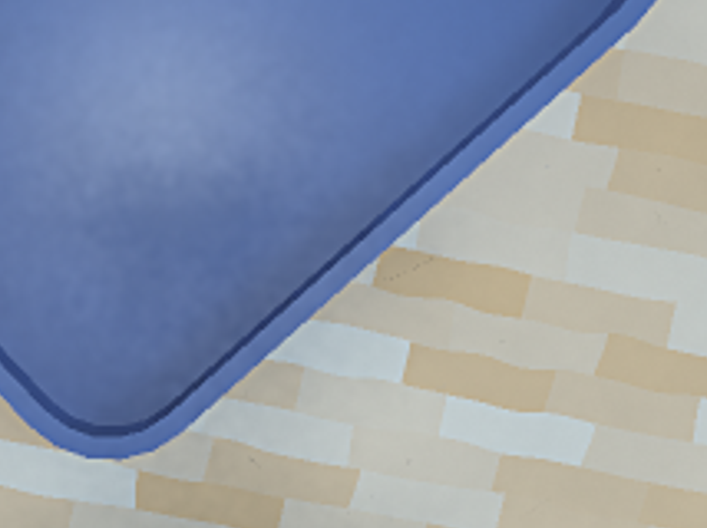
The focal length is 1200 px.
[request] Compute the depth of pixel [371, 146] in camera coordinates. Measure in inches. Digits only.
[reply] 16.5
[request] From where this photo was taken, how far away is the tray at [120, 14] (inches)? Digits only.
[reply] 15.9
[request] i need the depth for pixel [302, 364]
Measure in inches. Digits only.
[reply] 16.6
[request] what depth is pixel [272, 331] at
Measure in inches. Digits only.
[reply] 15.6
